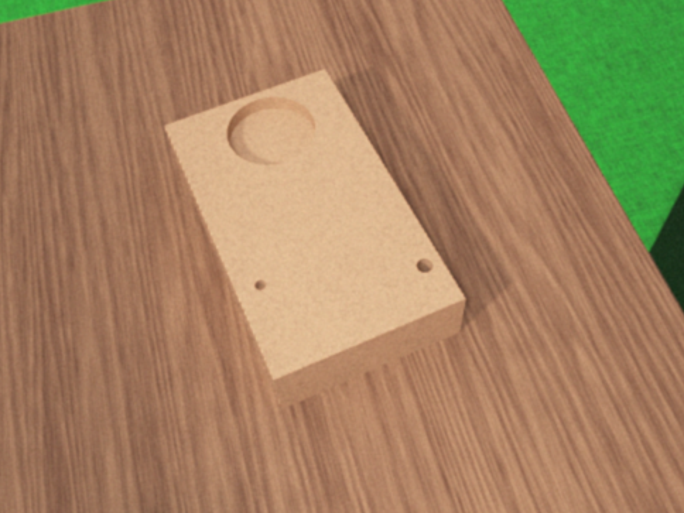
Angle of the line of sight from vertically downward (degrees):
32°
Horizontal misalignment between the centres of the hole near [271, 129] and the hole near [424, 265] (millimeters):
118 millimeters
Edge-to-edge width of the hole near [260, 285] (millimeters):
6 millimeters
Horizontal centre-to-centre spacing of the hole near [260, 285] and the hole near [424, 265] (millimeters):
79 millimeters
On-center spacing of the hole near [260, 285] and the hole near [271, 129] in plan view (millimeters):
97 millimeters
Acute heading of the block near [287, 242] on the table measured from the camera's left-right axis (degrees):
66°
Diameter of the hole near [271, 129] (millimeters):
48 millimeters
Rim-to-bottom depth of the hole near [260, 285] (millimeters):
6 millimeters
